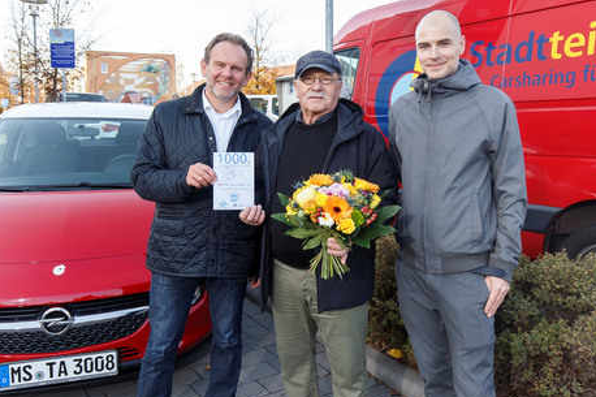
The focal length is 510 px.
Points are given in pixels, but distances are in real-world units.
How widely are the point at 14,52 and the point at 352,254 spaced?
24008 millimetres

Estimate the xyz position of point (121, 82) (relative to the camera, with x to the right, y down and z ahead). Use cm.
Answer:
(-673, -445, 1930)

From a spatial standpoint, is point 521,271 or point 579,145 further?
point 579,145

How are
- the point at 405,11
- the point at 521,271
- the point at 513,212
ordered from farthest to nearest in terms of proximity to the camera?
the point at 405,11, the point at 521,271, the point at 513,212

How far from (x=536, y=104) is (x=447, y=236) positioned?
2.50m

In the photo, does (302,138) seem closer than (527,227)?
Yes

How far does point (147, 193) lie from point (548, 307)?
6.96 feet

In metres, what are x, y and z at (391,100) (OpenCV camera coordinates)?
(1.03, -1.09, 5.51)

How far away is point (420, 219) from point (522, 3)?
2870 mm

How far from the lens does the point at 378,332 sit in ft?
11.0

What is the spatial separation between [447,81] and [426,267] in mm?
760

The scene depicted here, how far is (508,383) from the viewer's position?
8.59 ft

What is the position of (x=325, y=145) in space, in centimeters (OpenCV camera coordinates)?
(13, -24, 222)

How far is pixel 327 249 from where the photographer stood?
1941 millimetres

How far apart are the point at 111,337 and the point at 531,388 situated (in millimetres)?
2135

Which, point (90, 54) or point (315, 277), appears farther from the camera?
point (90, 54)

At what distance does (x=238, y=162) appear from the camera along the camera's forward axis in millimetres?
2228

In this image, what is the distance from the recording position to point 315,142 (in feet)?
7.36

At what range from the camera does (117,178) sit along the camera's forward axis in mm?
3829

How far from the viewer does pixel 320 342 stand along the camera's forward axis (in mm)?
3750

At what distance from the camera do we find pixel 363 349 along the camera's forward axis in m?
2.30

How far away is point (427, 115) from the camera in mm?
2059

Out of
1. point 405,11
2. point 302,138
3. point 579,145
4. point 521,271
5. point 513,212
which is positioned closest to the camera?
point 513,212
